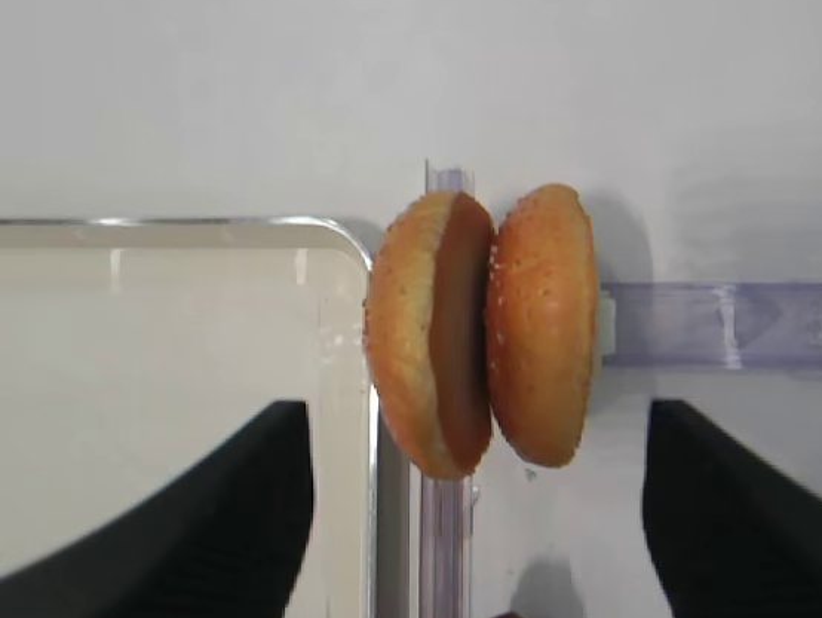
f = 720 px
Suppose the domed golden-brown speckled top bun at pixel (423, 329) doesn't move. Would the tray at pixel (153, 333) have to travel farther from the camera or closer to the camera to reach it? closer
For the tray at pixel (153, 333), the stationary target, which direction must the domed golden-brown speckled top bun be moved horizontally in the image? left
